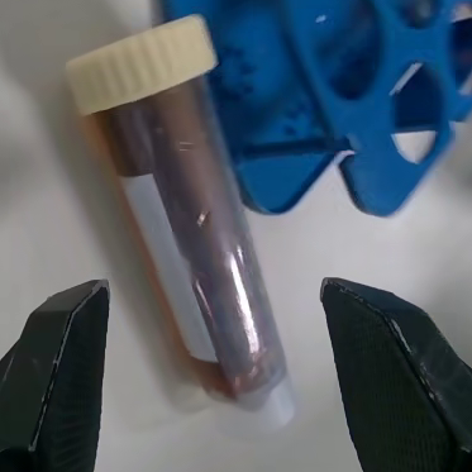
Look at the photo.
**From the image, estimate how long the cream cap really is. (Unit: inches) Digits only.**
1.3

**gripper aperture needed for the cream cap? (Unit: inches) Digits only.**
0.5

